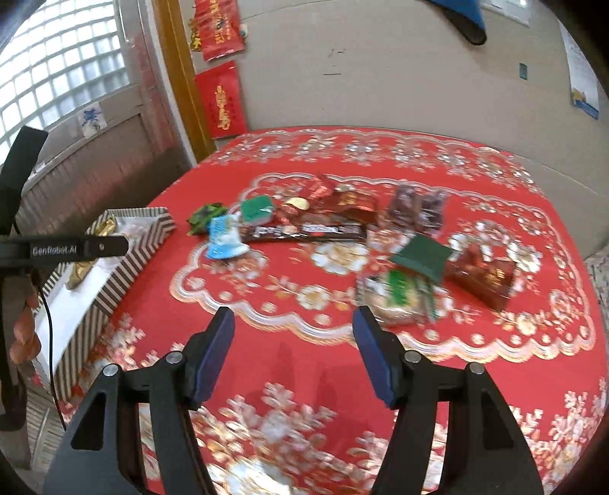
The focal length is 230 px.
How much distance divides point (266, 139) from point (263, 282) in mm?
479

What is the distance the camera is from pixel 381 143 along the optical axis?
18.17 inches

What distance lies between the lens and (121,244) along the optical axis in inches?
6.45

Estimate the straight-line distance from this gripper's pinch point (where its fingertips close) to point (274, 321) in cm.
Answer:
8.3

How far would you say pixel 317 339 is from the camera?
7.33 inches

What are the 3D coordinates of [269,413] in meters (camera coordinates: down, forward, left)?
(0.124, 0.145, 0.017)

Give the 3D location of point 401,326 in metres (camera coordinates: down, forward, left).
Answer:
(0.066, 0.180, -0.095)

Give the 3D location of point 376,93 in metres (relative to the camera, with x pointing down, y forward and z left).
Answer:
(-0.411, 0.488, -0.221)

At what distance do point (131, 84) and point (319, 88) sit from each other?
0.56m

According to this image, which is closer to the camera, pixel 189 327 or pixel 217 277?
pixel 189 327

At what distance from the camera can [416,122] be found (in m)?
0.50

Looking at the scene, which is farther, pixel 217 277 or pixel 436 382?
pixel 217 277

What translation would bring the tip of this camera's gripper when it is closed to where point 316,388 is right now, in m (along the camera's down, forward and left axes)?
(0.070, 0.027, -0.018)

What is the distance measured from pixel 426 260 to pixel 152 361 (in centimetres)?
29.0

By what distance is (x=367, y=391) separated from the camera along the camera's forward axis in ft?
0.48

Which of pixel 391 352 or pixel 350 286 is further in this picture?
pixel 350 286

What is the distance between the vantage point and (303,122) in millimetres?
620

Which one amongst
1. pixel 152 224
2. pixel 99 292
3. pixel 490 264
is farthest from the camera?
pixel 152 224

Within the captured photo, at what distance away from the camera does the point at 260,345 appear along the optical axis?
0.19m

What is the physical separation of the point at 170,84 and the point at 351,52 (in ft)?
1.82

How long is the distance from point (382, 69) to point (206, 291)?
2.070 ft

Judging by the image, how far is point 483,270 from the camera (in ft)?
0.53

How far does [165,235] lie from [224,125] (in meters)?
0.55

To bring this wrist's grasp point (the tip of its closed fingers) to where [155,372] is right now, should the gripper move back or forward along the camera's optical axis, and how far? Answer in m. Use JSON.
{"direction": "back", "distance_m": 0.067}

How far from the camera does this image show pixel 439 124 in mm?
472

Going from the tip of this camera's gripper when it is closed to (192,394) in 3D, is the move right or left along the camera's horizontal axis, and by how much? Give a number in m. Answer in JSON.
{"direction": "left", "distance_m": 0.033}

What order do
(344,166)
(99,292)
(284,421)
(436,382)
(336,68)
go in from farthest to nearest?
(336,68) → (344,166) → (99,292) → (284,421) → (436,382)
